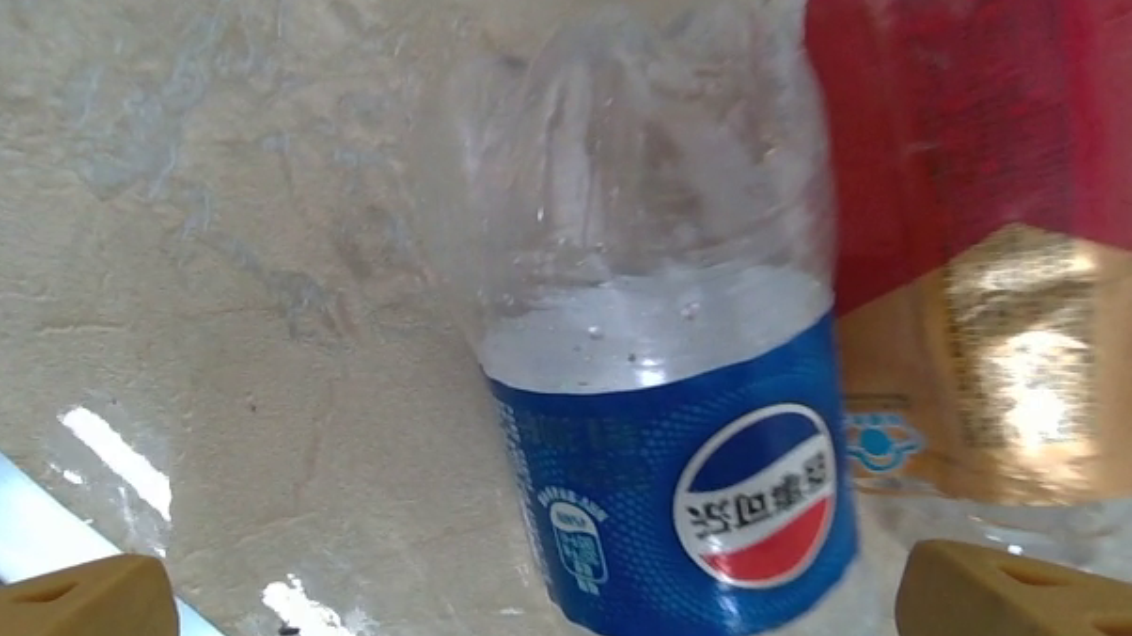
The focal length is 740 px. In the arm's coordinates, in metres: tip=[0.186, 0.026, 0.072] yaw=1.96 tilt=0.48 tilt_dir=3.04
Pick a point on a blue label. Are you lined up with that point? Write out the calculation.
Blue label: at (687, 505)
Going straight down, the gripper lands at: (460, 470)
Offset right in the image ≈ 0.024 m
Offset up in the image ≈ 0.008 m, after correcting for the viewing angle (in raw pixels, the point is below the landing spot)
Image right, in the arm's axes = (cos(yaw), sin(yaw)) = (cos(1.96), sin(1.96)) = (-0.379, 0.925)
Image up, in the arm's axes = (-sin(yaw), cos(yaw)) = (-0.925, -0.379)
Move = offset right · image right + offset up · image up = 0.024 · (-0.379, 0.925) + 0.008 · (-0.925, -0.379) = (-0.016, 0.019) m
Goal = tip + move = (0.186, 0.026) + (-0.016, 0.019) = (0.170, 0.045) m
Length of the move = √((-0.016)² + 0.019²) = 0.025 m
Lined up (within 0.02 m)? 0.025 ≥ 0.02, so no
